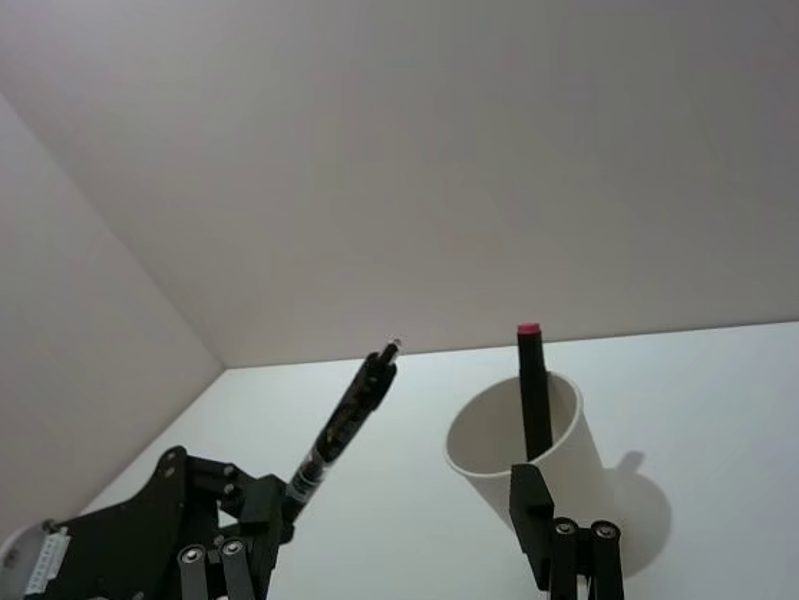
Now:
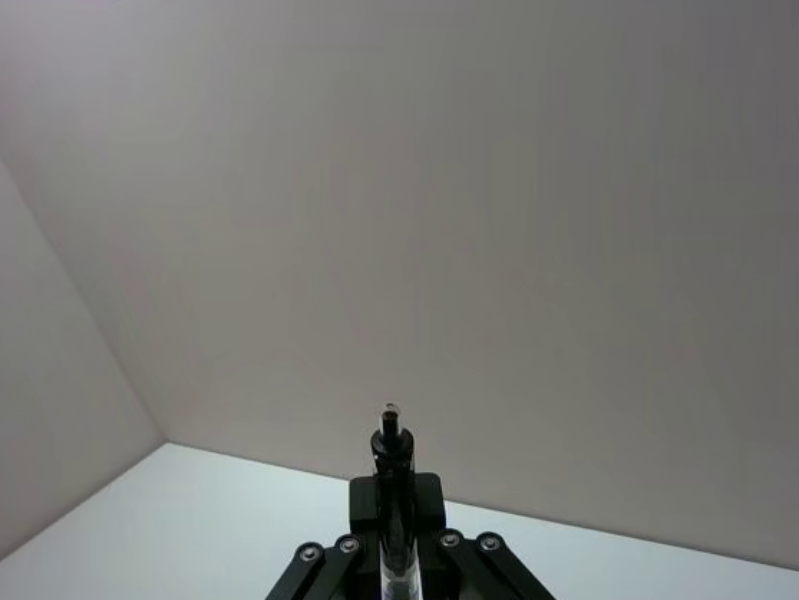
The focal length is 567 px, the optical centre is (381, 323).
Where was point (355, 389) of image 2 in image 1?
[394, 266]
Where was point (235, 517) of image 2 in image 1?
[304, 410]
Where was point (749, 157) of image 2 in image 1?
out of view
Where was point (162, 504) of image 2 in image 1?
[234, 416]
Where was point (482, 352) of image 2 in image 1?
[505, 196]
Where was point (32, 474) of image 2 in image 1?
[113, 410]
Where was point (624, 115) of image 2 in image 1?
out of view
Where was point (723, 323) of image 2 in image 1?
[713, 110]
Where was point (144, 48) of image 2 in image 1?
out of view
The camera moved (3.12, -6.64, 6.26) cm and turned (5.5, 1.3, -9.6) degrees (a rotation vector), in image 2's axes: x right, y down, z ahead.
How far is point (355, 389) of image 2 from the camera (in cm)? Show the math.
Match in image 1: (394, 266)
Lens distortion: small
Corrected for the turn = (394, 266) rotated by (-5.5, -1.3, 9.6) degrees = (386, 322)
Parallax in y = 322 − 389 = -67 px
Pixels from centre = 322 − 323 = -1 px
Depth = (focal length × move down − pixels from centre × move ahead) ÷ parallax = (567 × (-6.64) − (-1) × 6.26) ÷ (-67) = (-3764.88 − (-6.26)) ÷ (-67) = -3758.62 ÷ (-67) = 56.1 cm
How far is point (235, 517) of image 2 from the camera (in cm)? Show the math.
Match in image 1: (304, 410)
Lens distortion: small
Corrected for the turn = (304, 410) rotated by (-5.5, -1.3, 9.6) degrees = (271, 451)
Parallax in y = 451 − 517 = -66 px
Pixels from centre = 451 − 323 = 128 px
Depth = (focal length × move down − pixels from centre × move ahead) ÷ parallax = (567 × (-6.64) − 128 × 6.26) ÷ (-66) = (-3764.88 − 801.28) ÷ (-66) = -4566.16 ÷ (-66) = 69.2 cm
